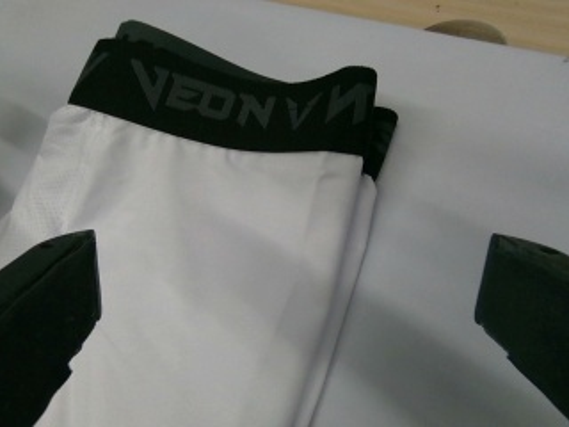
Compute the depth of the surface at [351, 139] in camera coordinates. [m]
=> 0.151 m
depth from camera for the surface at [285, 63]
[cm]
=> 21.4 cm
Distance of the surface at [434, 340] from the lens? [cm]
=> 13.3 cm
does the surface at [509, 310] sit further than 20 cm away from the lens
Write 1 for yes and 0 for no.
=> 0
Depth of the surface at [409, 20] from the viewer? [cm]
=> 23.8 cm
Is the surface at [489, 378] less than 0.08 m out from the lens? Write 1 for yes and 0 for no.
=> 0
